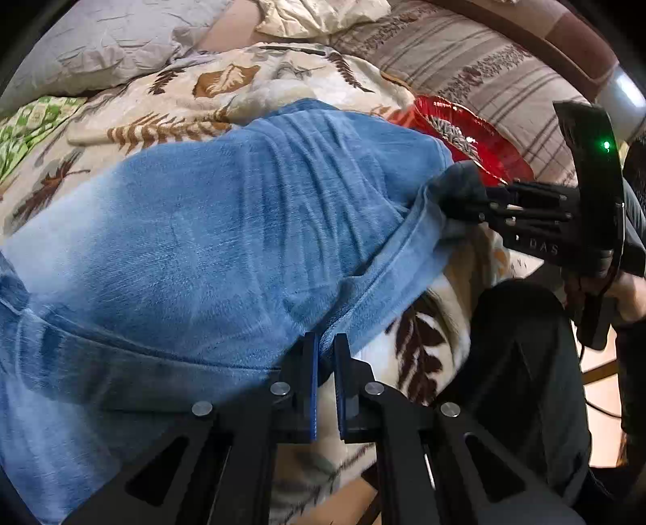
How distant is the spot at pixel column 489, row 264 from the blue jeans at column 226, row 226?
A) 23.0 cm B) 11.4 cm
A)
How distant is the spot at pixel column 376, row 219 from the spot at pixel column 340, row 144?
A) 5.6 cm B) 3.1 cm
A)
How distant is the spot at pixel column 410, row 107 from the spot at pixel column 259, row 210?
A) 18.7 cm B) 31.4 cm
B)
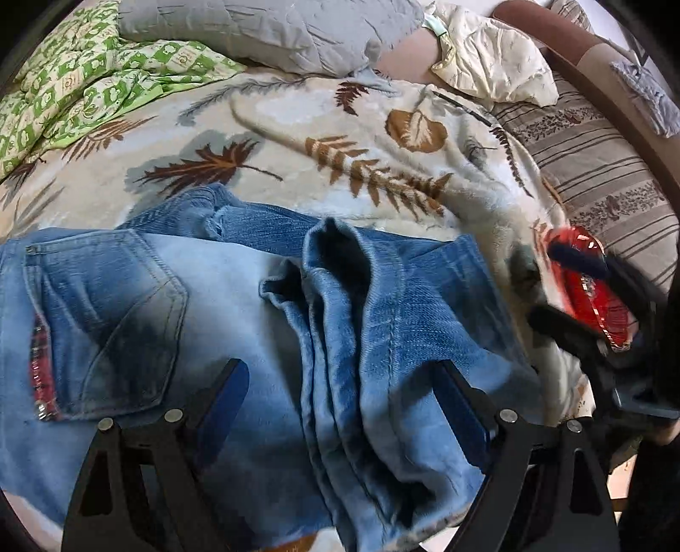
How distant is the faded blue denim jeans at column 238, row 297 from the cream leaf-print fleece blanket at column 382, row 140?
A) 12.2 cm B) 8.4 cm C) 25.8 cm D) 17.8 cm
C)
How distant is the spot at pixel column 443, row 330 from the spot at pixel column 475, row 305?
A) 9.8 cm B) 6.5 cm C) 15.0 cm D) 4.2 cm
B)
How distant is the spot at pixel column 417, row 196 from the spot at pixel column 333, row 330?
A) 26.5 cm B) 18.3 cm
B)
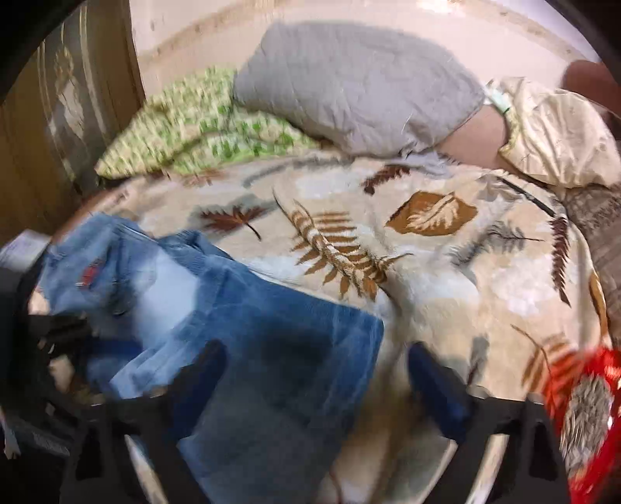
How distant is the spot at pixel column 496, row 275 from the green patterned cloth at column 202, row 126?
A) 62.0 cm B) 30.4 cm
A)
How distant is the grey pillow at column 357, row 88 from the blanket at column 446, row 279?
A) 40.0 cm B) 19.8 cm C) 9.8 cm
A)
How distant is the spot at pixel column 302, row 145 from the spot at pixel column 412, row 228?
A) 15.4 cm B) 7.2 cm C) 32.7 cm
C)
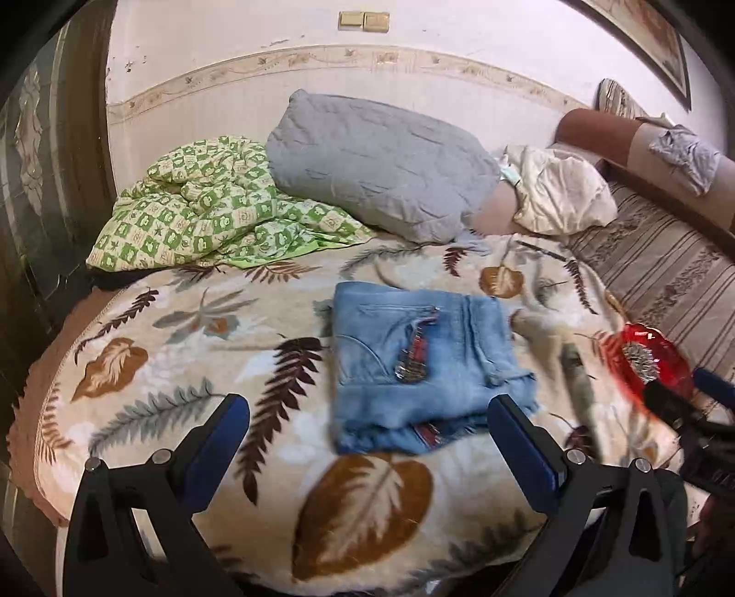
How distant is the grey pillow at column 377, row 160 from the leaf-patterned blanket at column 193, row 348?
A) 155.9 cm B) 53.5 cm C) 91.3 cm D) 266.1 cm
B)
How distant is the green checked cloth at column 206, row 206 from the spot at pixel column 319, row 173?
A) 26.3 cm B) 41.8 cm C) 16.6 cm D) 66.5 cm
A)
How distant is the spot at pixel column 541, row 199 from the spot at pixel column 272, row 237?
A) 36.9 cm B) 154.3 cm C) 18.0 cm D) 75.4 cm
D)
